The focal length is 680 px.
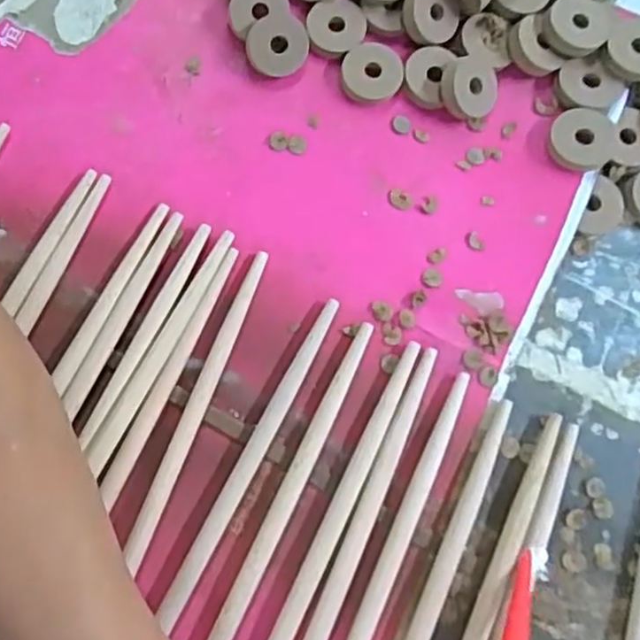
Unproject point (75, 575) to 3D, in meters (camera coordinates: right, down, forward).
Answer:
(-0.104, 0.104, 0.288)

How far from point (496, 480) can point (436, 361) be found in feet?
0.22

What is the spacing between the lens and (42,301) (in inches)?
13.62

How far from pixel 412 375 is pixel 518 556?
98 millimetres

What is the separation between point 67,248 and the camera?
0.35 m

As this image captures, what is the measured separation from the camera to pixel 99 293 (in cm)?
35.5

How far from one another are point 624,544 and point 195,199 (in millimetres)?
286

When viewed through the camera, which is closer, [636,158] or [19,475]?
[19,475]

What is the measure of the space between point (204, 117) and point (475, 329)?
192 millimetres

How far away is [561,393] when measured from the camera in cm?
40.6

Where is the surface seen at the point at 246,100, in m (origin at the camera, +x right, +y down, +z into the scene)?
(-0.044, -0.130, 0.380)

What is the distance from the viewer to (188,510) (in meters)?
0.35

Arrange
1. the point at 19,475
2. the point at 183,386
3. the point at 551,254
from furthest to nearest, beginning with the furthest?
the point at 551,254, the point at 183,386, the point at 19,475

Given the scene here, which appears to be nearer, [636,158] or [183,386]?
[183,386]

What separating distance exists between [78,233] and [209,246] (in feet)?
0.24

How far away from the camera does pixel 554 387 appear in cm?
40.6

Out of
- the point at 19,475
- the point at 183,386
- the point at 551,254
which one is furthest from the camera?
the point at 551,254

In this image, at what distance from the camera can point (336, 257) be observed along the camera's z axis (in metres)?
0.38

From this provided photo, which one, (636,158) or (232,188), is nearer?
(232,188)

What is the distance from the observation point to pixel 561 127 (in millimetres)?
401

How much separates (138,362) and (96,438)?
0.04m

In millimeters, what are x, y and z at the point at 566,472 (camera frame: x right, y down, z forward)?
(119, 72, 392)

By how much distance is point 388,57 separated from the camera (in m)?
0.39
